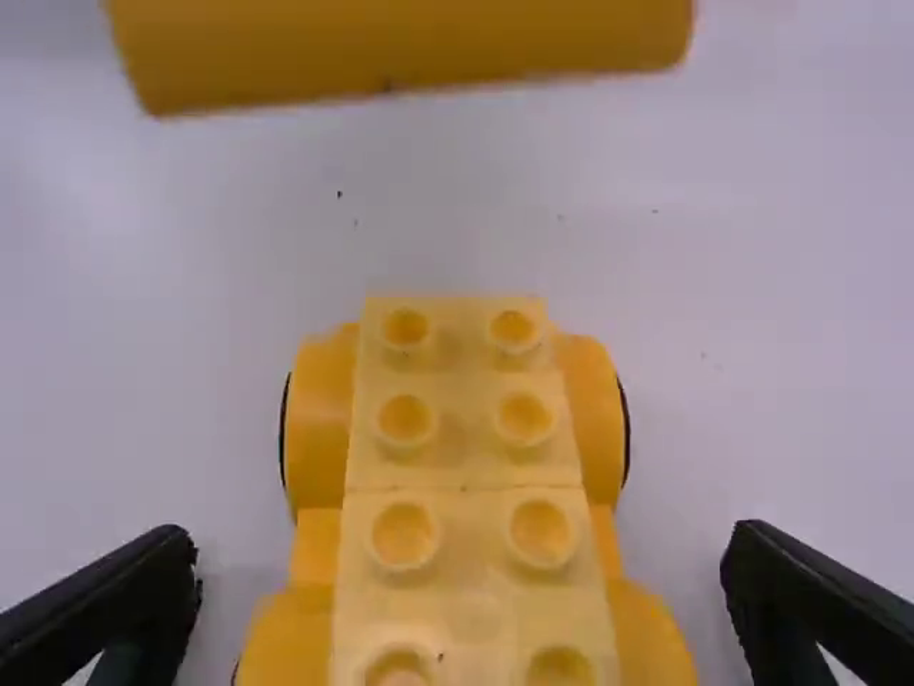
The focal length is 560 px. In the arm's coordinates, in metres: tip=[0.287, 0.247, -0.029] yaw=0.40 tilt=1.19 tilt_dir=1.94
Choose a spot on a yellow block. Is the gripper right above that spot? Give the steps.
Yellow block: at (194, 53)
Where the gripper would land: (462, 555)
Error right in the picture ≈ -0.020 m
Error up in the picture ≈ -0.006 m, ignoring height (the point only appears above the landing spot because of the viewpoint)
Picture right, in the arm's axes = (cos(yaw), sin(yaw)) = (cos(0.40), sin(0.40)) = (0.921, 0.389)
Picture up, in the arm's axes = (-sin(yaw), cos(yaw)) = (-0.389, 0.921)
Move = error right * picture right + error up * picture up = -0.020 * (0.921, 0.389) + (-0.006) * (-0.389, 0.921) = (-0.016, -0.013) m
Goal = tip + move = (0.287, 0.247) + (-0.016, -0.013) = (0.271, 0.234) m
Distance to move = sqrt((-0.016)^2 + (-0.013)^2) = 0.021 m
Lined up (within 0.02 m)? 0.021 >= 0.02, so no
